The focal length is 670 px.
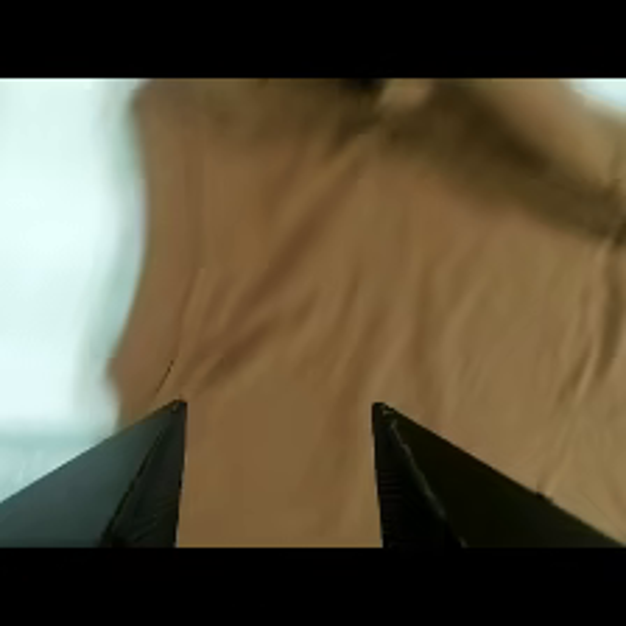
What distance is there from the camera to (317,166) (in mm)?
316

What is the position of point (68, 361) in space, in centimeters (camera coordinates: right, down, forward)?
(-9.2, 1.6, 27.8)

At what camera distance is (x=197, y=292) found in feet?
0.986

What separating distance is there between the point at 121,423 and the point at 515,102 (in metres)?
0.271

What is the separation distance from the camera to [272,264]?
12.50 inches

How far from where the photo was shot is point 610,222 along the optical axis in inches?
17.48

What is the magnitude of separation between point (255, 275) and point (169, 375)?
0.201 feet

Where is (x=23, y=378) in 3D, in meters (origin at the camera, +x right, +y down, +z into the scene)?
(-0.108, 0.022, 0.270)

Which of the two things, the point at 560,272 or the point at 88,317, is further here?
the point at 560,272

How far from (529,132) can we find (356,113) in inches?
4.86

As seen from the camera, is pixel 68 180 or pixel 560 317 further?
pixel 560 317

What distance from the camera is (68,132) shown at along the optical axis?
256 mm

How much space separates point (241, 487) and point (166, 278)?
0.119m

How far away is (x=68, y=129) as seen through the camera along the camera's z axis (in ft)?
0.838

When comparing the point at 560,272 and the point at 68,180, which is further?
the point at 560,272

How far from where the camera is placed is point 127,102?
264mm

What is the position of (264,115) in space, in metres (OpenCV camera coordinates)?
(-0.012, -0.092, 0.295)

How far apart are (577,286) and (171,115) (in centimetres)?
29.6

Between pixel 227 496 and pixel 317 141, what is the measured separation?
18.0cm

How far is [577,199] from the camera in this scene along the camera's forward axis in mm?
421

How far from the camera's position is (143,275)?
0.285 m
